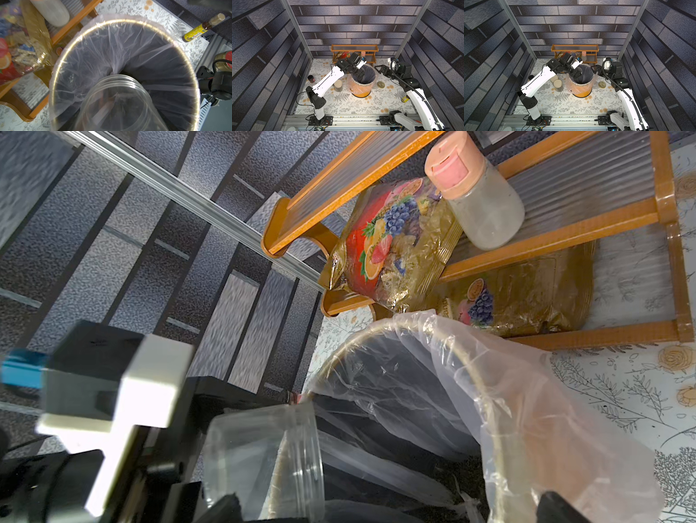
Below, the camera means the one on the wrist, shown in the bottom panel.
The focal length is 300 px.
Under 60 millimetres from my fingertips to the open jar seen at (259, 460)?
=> Nope.
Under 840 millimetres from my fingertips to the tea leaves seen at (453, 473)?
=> Yep.
